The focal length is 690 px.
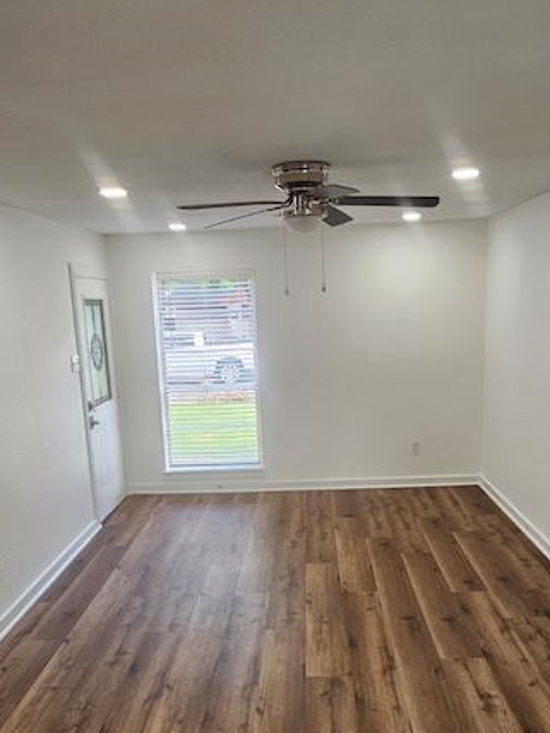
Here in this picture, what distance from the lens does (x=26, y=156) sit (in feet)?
9.59

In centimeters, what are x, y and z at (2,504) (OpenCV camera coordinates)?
(-153, 79, 381)

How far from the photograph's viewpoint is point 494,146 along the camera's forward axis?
308 cm

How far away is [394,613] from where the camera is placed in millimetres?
3695

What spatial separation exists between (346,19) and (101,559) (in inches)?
160

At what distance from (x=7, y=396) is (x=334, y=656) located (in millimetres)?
2357

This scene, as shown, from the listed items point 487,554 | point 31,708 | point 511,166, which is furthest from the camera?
point 487,554

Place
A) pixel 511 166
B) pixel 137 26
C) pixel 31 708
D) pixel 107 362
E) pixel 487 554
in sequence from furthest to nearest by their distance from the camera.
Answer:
pixel 107 362, pixel 487 554, pixel 511 166, pixel 31 708, pixel 137 26

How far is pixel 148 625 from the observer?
3.72 metres

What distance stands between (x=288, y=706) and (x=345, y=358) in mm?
3786

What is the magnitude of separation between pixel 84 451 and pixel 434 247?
3.43 m

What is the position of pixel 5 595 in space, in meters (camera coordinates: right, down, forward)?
(-1.53, 1.31, 3.77)

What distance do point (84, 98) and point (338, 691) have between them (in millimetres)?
2528

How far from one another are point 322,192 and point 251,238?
117 inches

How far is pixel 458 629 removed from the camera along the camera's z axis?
348 cm

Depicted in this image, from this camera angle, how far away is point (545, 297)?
15.3 feet

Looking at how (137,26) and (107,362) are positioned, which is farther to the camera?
(107,362)

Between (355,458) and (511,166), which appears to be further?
(355,458)

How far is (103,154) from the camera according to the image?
9.73 feet

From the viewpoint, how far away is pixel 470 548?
4.67m

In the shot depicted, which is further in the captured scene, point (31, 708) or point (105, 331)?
point (105, 331)

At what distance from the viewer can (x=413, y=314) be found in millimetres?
6220

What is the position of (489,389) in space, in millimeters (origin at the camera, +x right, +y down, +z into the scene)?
(1906, 237, 6111)
